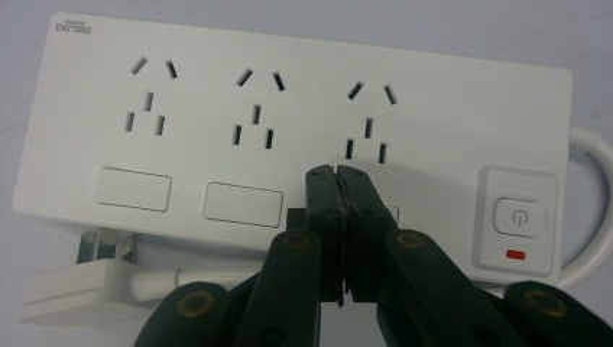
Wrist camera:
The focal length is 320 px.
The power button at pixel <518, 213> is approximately 2 cm in width.
